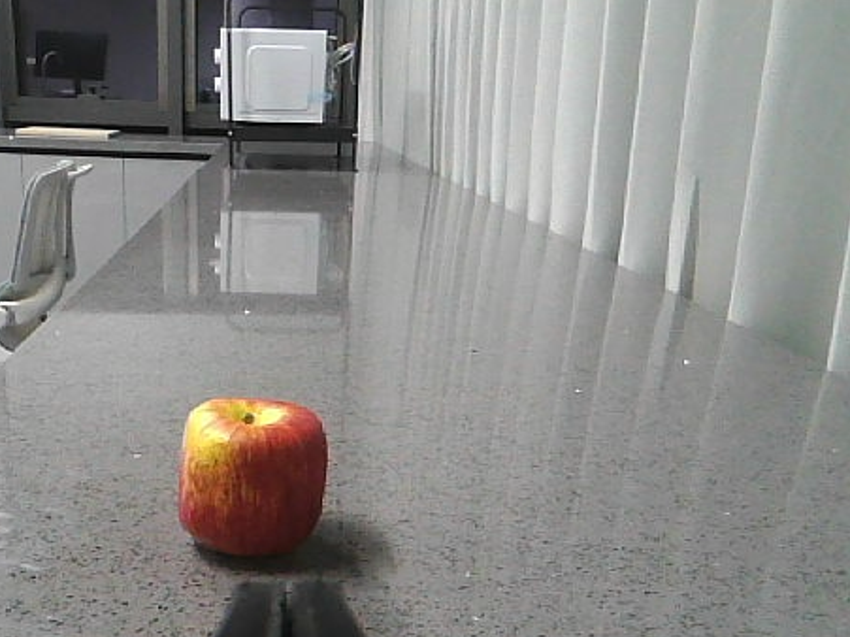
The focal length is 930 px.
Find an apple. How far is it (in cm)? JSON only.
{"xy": [251, 466], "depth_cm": 39.6}
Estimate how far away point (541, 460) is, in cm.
55.5
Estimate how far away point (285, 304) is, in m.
0.95
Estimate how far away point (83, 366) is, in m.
0.72
